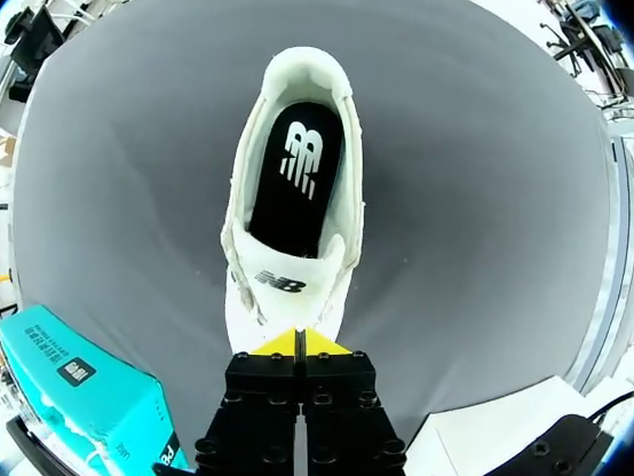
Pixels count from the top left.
Operator: Which is nearer to the camera, would you say: the surface at 424,251 or the surface at 294,61?
Robot: surface at 294,61
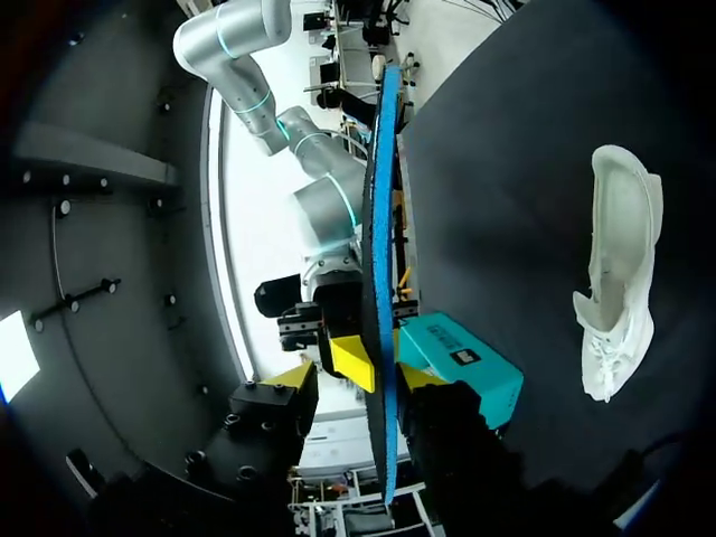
Operator: Which is nearer to the camera, would you say: the surface at 367,359 or the surface at 273,163?
Robot: surface at 367,359
